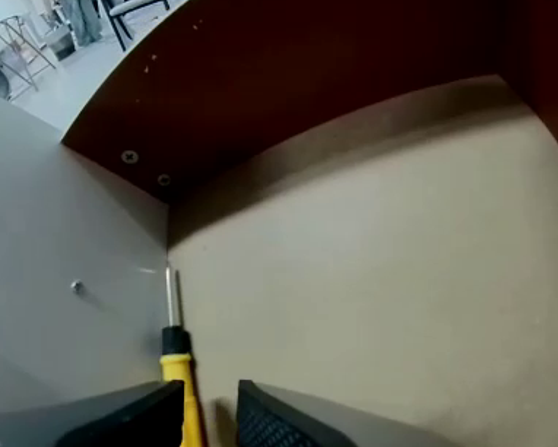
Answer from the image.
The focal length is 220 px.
Looking at this photo, what's the depth of point (225, 130) in centimetres? A rough figure will do. Answer in a sentence.
From the look of it, point (225, 130) is 13 centimeters from the camera.
please estimate depth for the open drawer near (408, 270)
In centimetres, please. A rough figure will do. Answer in a sentence.
The open drawer near (408, 270) appears at a camera distance of 8 centimeters.
Measure the straight-line distance from point (177, 145) to the open drawer near (408, 270). In centimetres, please. A rough figure will do. Answer in a sentence.
Measured in 3D, the distance from point (177, 145) to the open drawer near (408, 270) is 14 centimeters.
In this image, is point (222, 117) over 20 centimeters away from the camera?
Nope.
what is distance between point (419, 322) and point (222, 117)
In centimetres, please. A rough figure will do. Answer in a sentence.
The estimated distance from point (222, 117) to point (419, 322) is 13 centimeters.
Point (373, 151) is how far from the camera in centimetres? A rough figure will do. Answer in a sentence.
Point (373, 151) has a depth from the camera of 11 centimeters.
